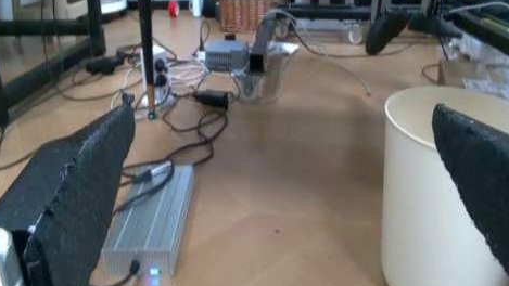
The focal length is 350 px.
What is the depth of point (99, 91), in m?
1.451
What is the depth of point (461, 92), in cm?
62.6
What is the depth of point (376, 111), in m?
1.239
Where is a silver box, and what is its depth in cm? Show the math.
Location: (147, 233)
Opposite edges: (119, 213), (184, 228)
Apparent span = √((184 - 119)² + (228 - 213)²) = 67 px
True span ≈ 14.2 cm
Depth = focal length × true span / apparent span = 350 × 14.2 / 67 = 74.2 cm
